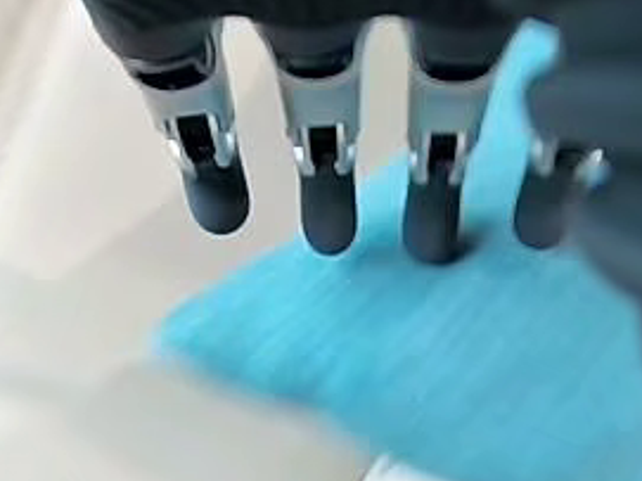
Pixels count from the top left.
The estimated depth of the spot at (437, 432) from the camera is 6.5in.
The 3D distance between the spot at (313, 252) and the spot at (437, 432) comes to 2.0in.
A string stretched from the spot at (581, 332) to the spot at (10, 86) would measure 7.1in.
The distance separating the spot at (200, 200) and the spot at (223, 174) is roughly 0.4in.
